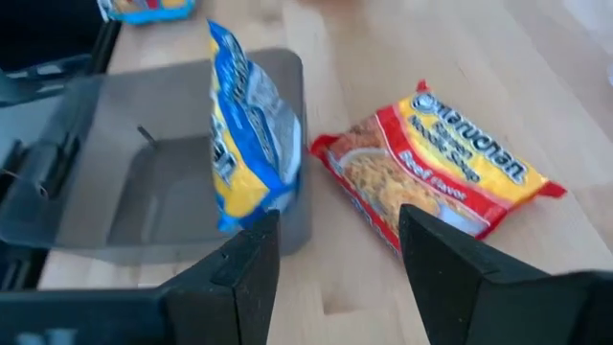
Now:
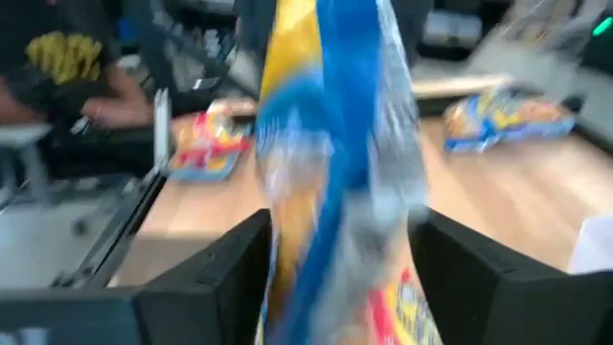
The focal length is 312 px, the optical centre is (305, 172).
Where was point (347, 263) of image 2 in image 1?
out of view
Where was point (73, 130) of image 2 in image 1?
out of view
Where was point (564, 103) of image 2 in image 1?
out of view
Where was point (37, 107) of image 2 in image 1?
out of view
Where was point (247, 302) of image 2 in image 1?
on the gripper
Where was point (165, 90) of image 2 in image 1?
out of view
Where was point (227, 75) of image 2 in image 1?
out of view
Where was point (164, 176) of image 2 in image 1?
[117, 22]
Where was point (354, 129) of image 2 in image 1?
moved
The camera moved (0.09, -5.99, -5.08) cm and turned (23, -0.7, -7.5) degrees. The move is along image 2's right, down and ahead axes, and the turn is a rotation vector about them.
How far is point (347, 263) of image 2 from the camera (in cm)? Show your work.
Same point in image 1: out of view, so can't triangulate
Depth ~ 9.1 cm
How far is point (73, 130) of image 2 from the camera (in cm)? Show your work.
Same point in image 1: out of view, so can't triangulate
Depth ~ 65.4 cm
